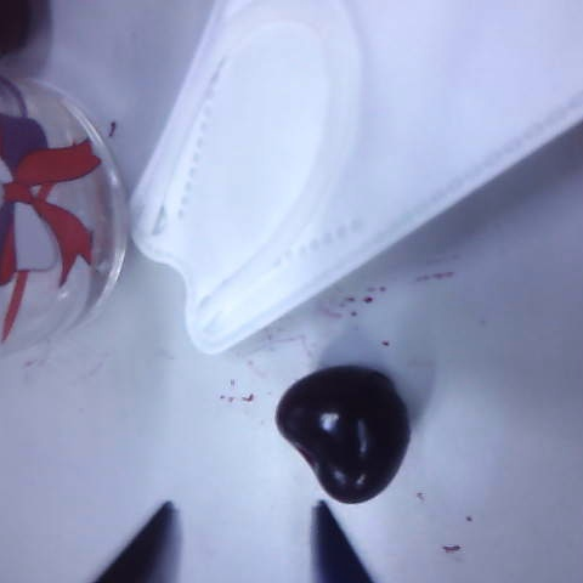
(1) Looking down the gripper's axis, how far ahead of the tips is the cherry? (Unit: cm) Digits only.
Solution: 2
(2) Tell me how much farther the gripper must advance to line up with the white face mask. (Unit: cm) Digits only.
Solution: 4
(3) Would the tool's pointing direction hit within 3.4 cm of the white face mask? Answer yes or no.
Solution: no
(4) Is the closest approach of the TCP's axis to the cherry within 4.5 cm? Answer yes or no.
Solution: yes
